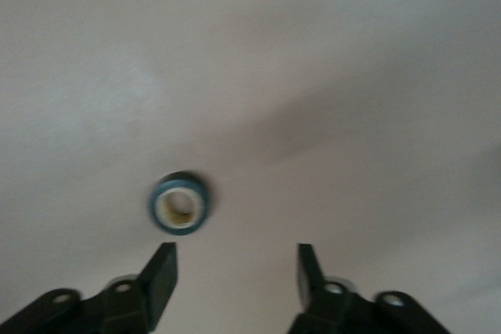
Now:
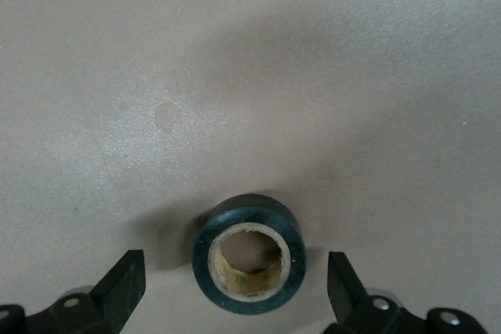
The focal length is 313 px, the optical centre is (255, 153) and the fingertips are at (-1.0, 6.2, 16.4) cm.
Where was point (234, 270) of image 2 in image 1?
[171, 211]
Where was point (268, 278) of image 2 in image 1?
[189, 216]
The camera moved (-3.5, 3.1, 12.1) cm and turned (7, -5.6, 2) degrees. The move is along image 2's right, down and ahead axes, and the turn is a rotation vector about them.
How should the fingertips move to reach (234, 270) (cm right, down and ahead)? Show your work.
Match in image 1: (171, 211)
Lens distortion: small
With the camera's turn undone = (171, 211) rotated by (-7, 5.6, -2) degrees = (204, 252)
Disparity in x = 204 - 234 = -30 px
Pixels from centre = 204 - 255 = -51 px
Depth = (focal length * move right - pixels from centre * move ahead) / disparity = (313 * (-3.5) - (-51) * 12.1) / (-30) = (-1095.5 - (-617.1)) / (-30) = -478.4 / (-30) = 15.9 cm
Right of the camera = (x - centre x) * depth / focal length = (234 - 255) * 15.9 / 313 = -1.1 cm
Down from the camera = (y - centre y) * depth / focal length = (270 - 153) * 15.9 / 313 = 5.9 cm
Offset = (right, down, depth) - fingertips = (-1.1, 5.9, 15.9) - (-1.0, 6.2, 16.4) = (-0.1, -0.3, -0.5) cm
Would the fingertips close on that exact spot? yes
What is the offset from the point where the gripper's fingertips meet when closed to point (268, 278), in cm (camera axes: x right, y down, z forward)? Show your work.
Match in image 1: (189, 216)
Lens distortion: small
With the camera's turn undone = (189, 216) rotated by (-7, 5.6, -2) degrees = (222, 257)
Disparity in x = 222 - 268 = -46 px
Pixels from centre = 222 - 255 = -33 px
Depth = (focal length * move right - pixels from centre * move ahead) / disparity = (313 * (-3.5) - (-33) * 12.1) / (-46) = (-1095.5 - (-399.3)) / (-46) = -696.2 / (-46) = 15.1 cm
Right of the camera = (x - centre x) * depth / focal length = (268 - 255) * 15.1 / 313 = 0.6 cm
Down from the camera = (y - centre y) * depth / focal length = (278 - 153) * 15.1 / 313 = 6.0 cm
Offset = (right, down, depth) - fingertips = (0.6, 6.0, 15.1) - (-1.0, 6.2, 16.4) = (1.6, -0.2, -1.3) cm
Would the fingertips close on that exact spot? yes
